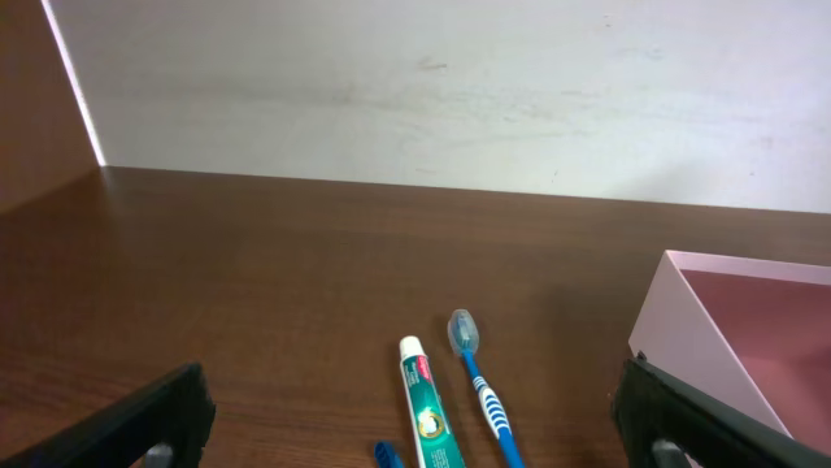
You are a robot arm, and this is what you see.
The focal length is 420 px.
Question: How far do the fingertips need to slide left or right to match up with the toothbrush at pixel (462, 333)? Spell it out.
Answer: Right by four centimetres

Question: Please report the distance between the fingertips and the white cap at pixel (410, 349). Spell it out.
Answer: Twenty-two centimetres

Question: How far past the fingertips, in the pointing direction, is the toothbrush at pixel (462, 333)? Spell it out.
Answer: Nineteen centimetres

